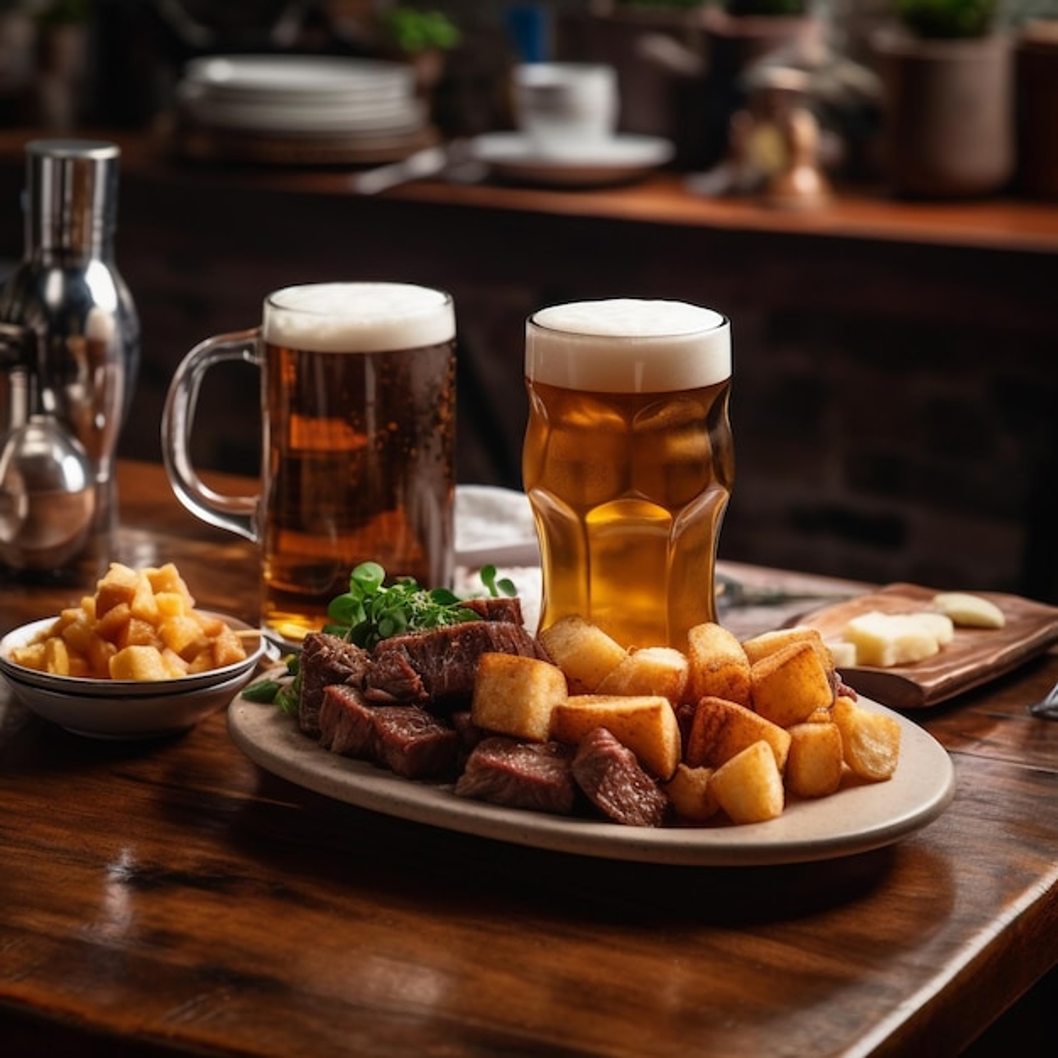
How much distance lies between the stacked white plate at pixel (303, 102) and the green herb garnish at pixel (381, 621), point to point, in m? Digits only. 1.395
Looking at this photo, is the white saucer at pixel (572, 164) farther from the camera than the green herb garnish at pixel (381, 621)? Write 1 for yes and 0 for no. 1
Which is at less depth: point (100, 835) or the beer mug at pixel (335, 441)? point (100, 835)
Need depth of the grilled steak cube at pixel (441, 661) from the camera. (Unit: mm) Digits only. 1135
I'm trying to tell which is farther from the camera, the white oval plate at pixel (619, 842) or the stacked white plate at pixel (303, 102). stacked white plate
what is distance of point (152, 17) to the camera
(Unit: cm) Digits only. 292.1
